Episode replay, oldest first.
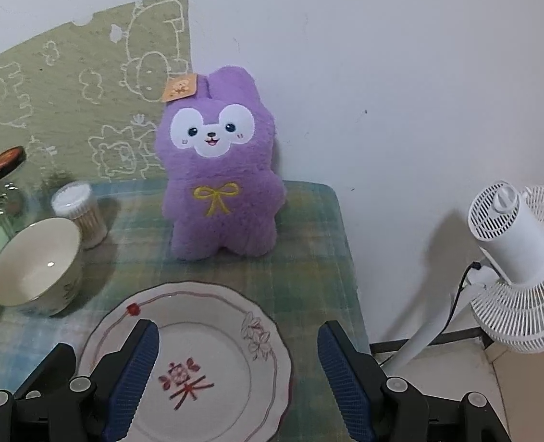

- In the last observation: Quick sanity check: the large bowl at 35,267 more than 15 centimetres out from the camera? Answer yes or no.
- Yes
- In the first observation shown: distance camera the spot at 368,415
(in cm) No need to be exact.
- 7 centimetres
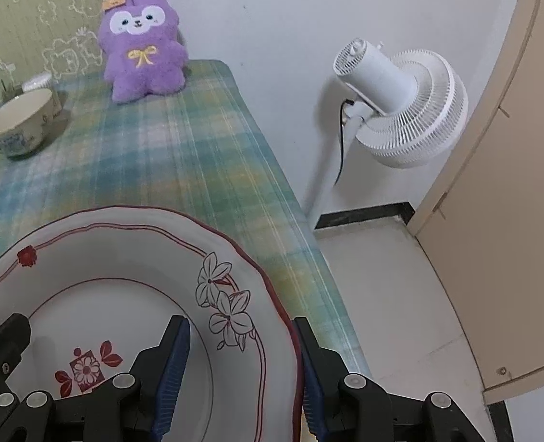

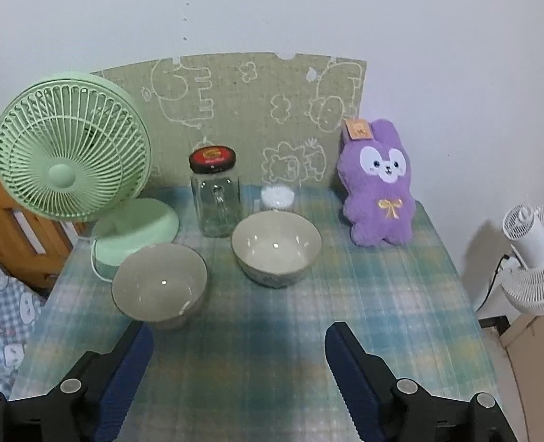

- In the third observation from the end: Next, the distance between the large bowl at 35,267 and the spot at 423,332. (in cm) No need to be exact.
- 66 centimetres
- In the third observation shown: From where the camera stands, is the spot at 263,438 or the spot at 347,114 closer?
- The spot at 263,438
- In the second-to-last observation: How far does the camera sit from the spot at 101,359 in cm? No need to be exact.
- 11 centimetres
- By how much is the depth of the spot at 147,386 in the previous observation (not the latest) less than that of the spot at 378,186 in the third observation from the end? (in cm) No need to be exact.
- 40 centimetres
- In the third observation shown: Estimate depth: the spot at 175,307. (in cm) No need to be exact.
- 37 centimetres
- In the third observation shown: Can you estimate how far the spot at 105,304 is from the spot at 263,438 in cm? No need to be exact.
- 30 centimetres
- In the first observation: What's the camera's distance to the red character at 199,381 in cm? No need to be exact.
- 21 centimetres
